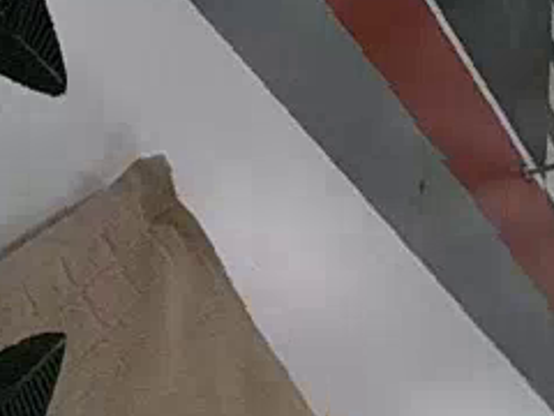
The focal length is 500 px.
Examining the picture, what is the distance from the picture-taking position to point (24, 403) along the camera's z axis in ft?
0.501

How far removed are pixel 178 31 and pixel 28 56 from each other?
0.234 m

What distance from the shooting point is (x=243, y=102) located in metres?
0.412

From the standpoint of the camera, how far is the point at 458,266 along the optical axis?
2.409 meters

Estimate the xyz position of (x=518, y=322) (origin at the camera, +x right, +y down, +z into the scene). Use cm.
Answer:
(131.1, 62.3, 274.4)

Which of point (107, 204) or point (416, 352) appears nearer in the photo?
point (107, 204)

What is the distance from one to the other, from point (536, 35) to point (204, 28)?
14.572 ft

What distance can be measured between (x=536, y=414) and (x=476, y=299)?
1873 millimetres

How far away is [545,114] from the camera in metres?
3.803

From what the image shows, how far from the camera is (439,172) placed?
2.472 metres

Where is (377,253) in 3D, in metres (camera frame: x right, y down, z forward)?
(0.100, 0.045, 0.503)

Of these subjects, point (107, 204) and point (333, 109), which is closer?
point (107, 204)

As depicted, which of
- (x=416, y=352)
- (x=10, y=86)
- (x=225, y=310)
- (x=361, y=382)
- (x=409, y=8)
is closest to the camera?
(x=10, y=86)

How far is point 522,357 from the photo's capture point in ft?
8.869

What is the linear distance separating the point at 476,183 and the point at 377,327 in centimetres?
244.5

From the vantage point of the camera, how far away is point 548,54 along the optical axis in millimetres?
4210

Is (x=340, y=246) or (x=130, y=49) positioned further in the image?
(x=340, y=246)

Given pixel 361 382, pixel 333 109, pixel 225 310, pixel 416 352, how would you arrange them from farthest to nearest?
pixel 333 109
pixel 416 352
pixel 361 382
pixel 225 310

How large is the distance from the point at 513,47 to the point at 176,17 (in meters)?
3.827

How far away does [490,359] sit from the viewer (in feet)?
2.071

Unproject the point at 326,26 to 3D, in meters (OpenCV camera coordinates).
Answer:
(0.201, -0.741, 2.055)

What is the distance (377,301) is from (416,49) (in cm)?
234.6

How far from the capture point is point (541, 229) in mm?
3259
